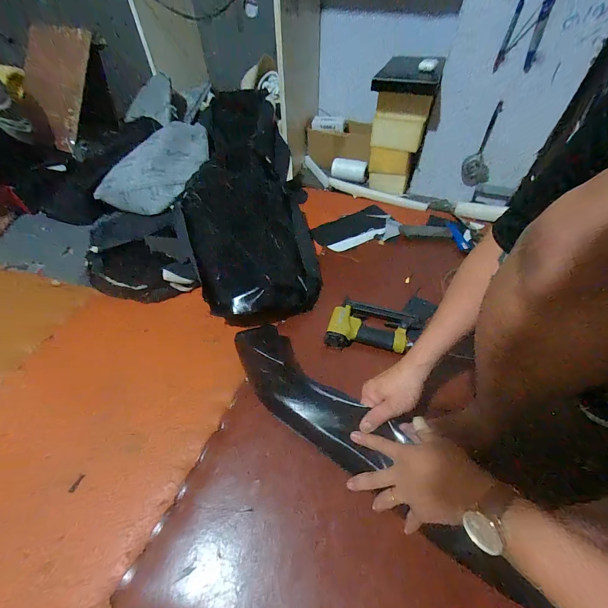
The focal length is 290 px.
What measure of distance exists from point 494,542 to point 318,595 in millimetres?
240

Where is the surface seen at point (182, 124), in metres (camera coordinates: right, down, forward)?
(-0.362, -0.536, 0.857)

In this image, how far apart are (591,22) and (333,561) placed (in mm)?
1226

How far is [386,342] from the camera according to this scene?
613 mm

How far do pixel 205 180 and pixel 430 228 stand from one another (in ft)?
2.231

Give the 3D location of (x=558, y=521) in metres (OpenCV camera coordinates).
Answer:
(0.231, 0.197, 0.260)

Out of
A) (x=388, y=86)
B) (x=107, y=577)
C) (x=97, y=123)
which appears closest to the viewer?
(x=107, y=577)

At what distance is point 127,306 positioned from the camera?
2.275ft

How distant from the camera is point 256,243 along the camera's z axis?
2.386 ft

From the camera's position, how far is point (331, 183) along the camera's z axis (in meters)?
1.035

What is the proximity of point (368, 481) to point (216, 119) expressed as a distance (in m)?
1.132

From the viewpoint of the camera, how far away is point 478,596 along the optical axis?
0.360 m

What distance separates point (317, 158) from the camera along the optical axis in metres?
1.106

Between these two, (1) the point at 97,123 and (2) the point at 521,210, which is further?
(1) the point at 97,123

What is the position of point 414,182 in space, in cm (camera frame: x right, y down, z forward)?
(37.5, -41.5, 97.7)

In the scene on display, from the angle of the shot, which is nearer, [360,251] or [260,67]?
[360,251]

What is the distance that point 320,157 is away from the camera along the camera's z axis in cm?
110.6

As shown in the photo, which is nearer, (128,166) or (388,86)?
(388,86)

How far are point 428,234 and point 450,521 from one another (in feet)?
2.383

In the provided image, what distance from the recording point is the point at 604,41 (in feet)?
2.234

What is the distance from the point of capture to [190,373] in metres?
0.583

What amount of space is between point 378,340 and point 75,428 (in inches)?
23.69

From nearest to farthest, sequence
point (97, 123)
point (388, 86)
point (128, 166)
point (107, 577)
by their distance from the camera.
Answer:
point (107, 577) < point (388, 86) < point (128, 166) < point (97, 123)
